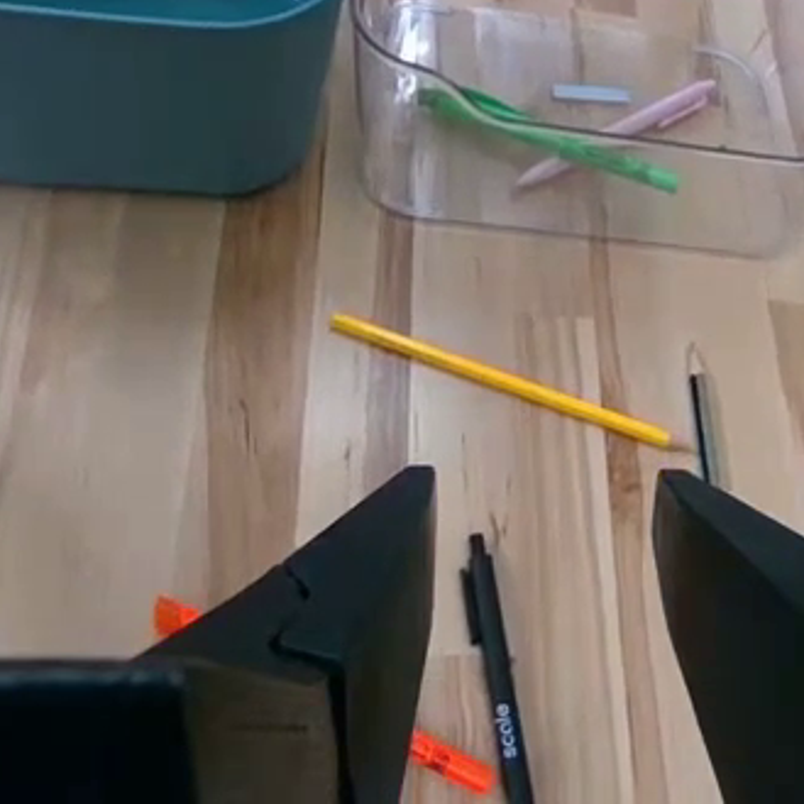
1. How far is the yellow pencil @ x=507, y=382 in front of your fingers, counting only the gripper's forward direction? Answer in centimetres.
23.6 centimetres
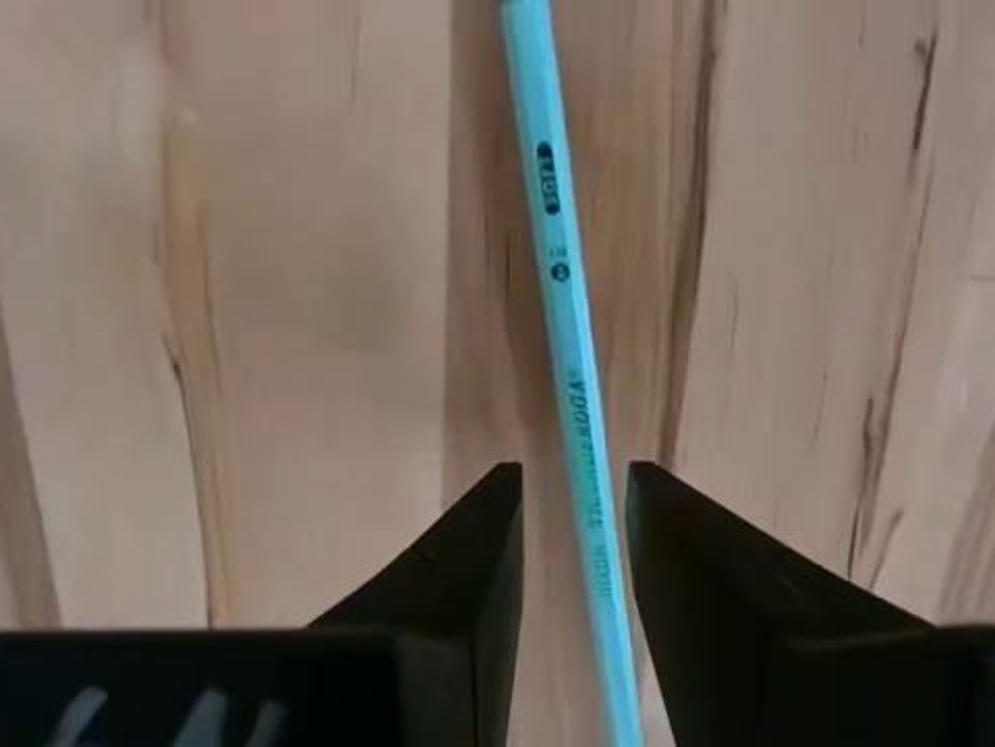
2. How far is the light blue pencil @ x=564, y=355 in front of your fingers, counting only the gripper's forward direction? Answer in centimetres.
1.5 centimetres
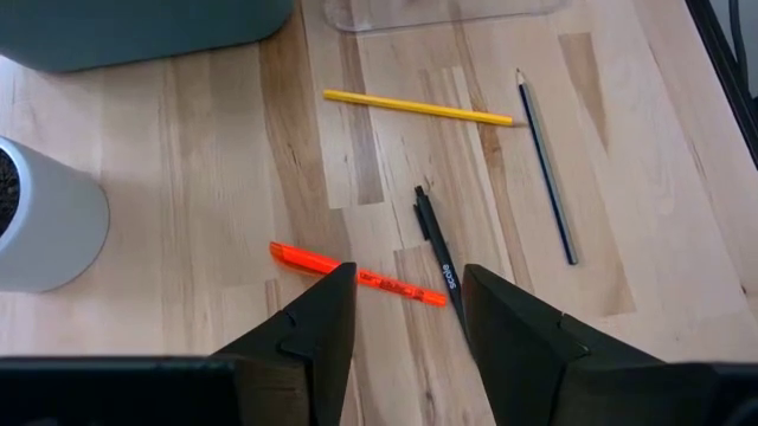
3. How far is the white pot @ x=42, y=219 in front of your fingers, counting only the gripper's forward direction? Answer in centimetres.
12.5 centimetres
